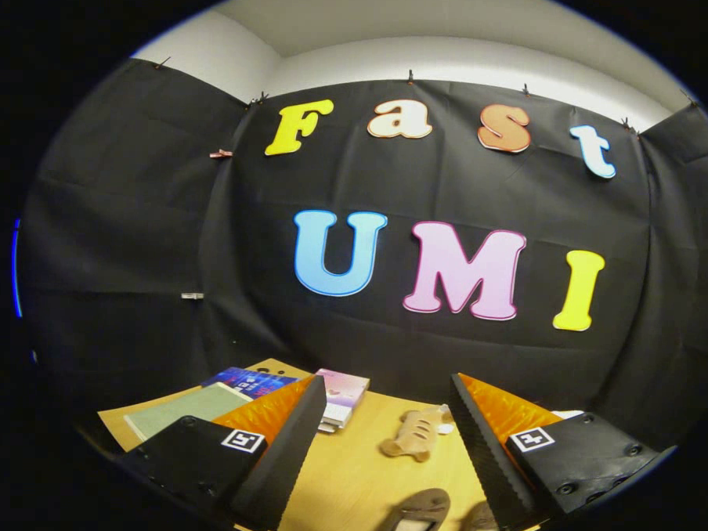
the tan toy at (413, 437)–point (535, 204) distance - 84.1 centimetres.
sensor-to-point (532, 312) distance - 64.9 centimetres.
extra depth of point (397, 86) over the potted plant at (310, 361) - Not visible.
